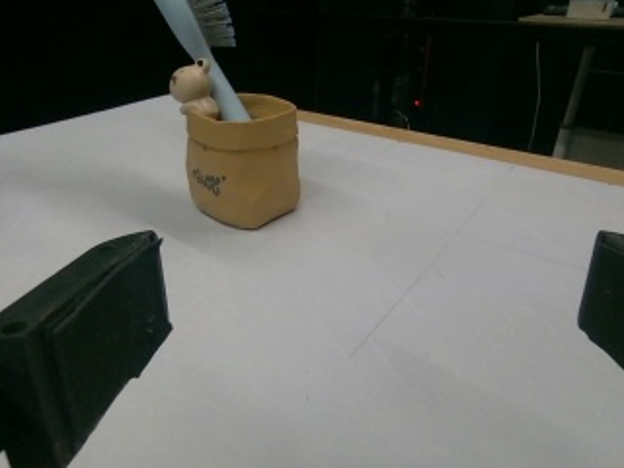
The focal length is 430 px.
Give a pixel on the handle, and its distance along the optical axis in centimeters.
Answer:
[201, 59], 28.1 centimeters

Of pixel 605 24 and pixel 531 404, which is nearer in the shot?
pixel 531 404

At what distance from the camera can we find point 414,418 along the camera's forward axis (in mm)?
169

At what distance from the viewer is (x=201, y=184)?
29.8 centimetres

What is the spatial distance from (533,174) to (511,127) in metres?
1.32

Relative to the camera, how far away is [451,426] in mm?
165

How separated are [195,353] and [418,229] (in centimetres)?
17.0

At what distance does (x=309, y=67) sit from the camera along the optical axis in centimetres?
139.5

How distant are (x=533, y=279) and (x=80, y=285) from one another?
0.797 ft

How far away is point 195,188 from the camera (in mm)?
308

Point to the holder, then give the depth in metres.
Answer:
(242, 162), 0.275 metres

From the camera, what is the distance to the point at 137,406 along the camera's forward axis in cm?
17.9

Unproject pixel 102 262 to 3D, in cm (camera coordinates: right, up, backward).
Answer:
(-3.6, -0.5, -7.4)

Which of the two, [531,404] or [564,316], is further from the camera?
[564,316]

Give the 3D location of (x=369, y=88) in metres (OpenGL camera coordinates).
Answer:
(0.219, 0.549, -1.589)

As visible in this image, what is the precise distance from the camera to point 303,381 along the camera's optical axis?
0.614ft

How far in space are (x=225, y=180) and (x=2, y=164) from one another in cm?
26.5

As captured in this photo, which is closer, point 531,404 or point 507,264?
point 531,404

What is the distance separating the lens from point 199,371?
7.62 inches
